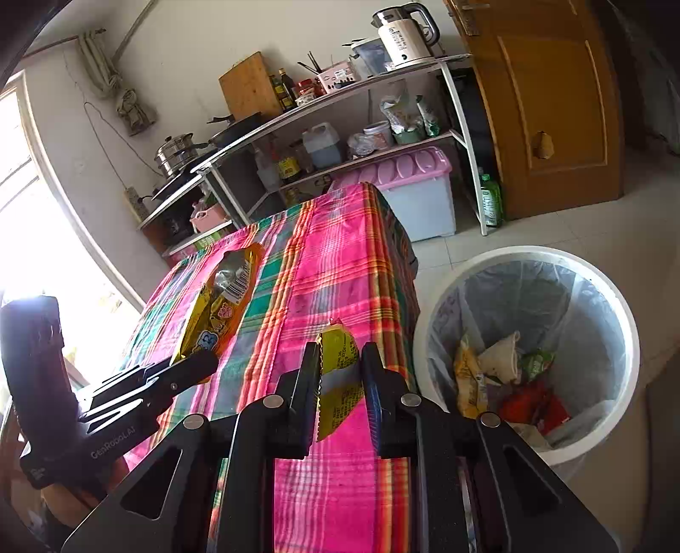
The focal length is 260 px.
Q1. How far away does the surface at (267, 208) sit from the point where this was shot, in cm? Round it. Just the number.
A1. 132

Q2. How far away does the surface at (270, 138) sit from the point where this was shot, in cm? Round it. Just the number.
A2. 111

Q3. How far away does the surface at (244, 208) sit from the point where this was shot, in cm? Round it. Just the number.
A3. 113

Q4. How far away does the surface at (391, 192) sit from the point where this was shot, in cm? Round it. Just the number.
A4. 94

